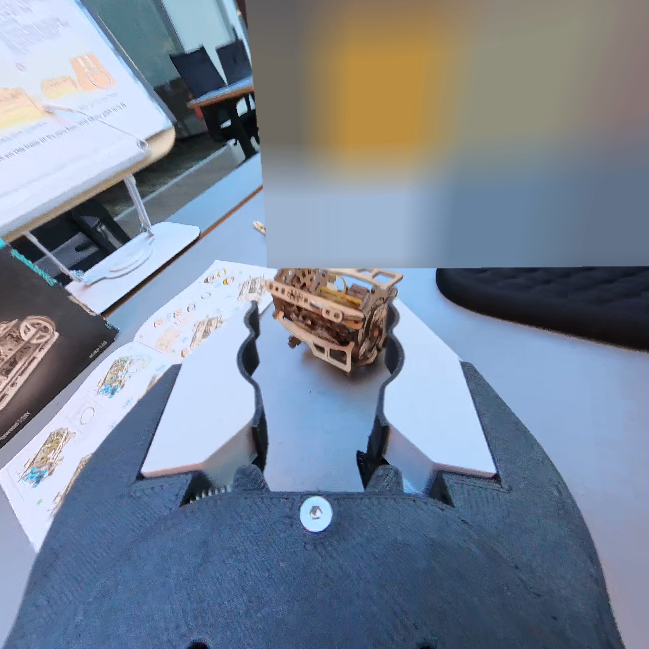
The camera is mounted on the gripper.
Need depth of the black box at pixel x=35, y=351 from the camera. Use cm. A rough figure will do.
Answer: 27 cm.
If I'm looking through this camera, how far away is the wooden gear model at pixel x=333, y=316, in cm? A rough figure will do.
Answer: 16 cm.
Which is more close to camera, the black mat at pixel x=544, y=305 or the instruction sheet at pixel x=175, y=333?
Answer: The black mat.
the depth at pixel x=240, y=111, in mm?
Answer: 3150 mm.
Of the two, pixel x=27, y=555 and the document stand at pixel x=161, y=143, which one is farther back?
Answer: The document stand at pixel x=161, y=143.
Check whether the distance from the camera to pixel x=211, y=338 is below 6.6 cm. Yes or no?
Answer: No.
